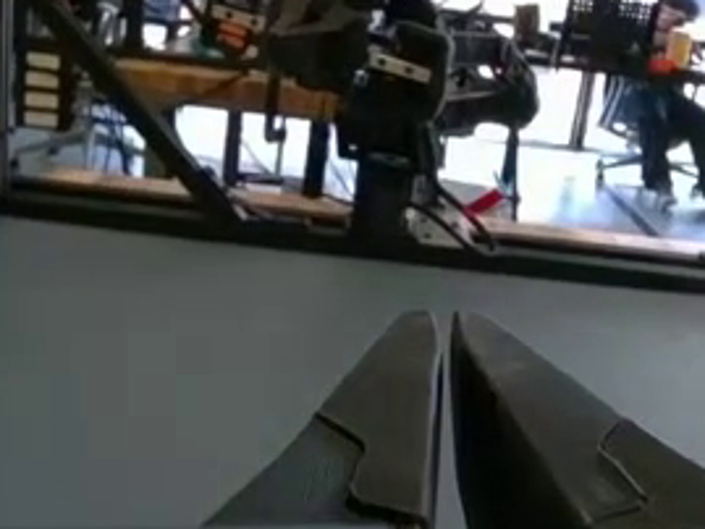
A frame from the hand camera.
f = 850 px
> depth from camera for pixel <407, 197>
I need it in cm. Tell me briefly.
Relative to the camera, pixel <407, 197> sits at a depth of 76.5 cm.
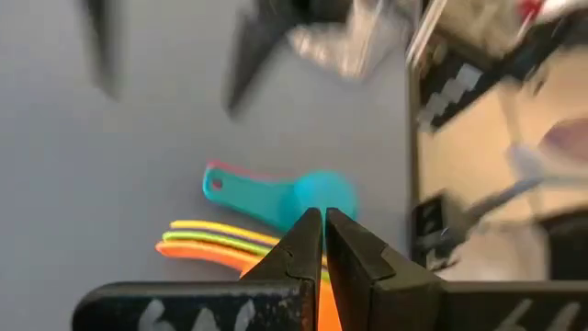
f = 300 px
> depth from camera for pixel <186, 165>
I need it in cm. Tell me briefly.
Relative to the camera, pixel <186, 165> sits at a depth of 25.8 cm.
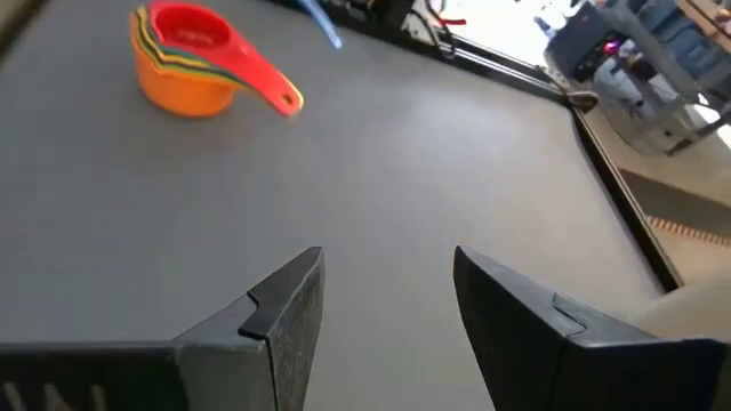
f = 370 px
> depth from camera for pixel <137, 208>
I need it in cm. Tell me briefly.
Relative to the camera, pixel <137, 208> sits at a depth of 26.7 cm.
